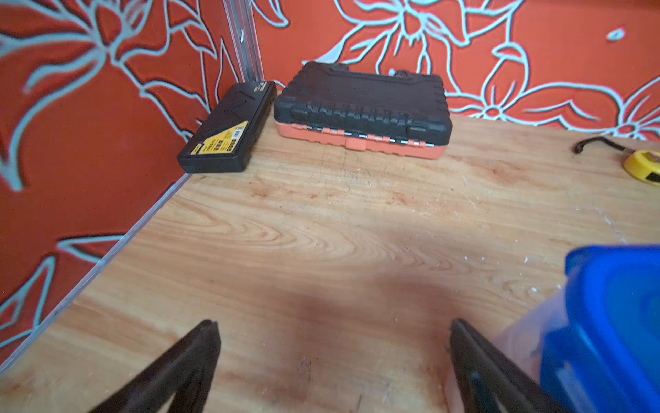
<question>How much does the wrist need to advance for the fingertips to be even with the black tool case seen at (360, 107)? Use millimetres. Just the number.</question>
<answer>300</answer>
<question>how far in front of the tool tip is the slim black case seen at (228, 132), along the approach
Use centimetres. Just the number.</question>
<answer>29.5</answer>
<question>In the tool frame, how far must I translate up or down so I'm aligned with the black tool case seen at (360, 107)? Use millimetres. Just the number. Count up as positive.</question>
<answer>47</answer>
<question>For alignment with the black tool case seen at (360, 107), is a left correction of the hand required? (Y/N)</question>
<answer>N</answer>
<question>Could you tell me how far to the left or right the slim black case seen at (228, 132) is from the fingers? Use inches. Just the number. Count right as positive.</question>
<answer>-6.3</answer>
